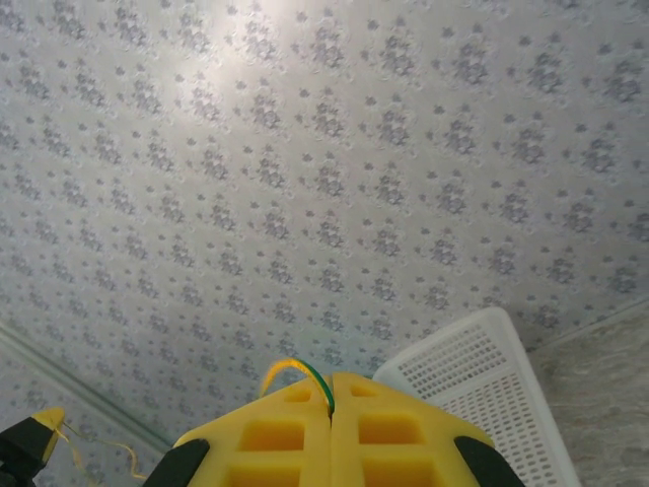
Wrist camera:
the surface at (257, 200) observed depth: 60.4 cm
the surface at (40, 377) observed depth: 86.4 cm
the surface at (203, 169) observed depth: 59.3 cm
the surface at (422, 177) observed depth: 54.5 cm
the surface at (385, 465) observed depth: 5.8 cm
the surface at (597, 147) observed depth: 49.1 cm
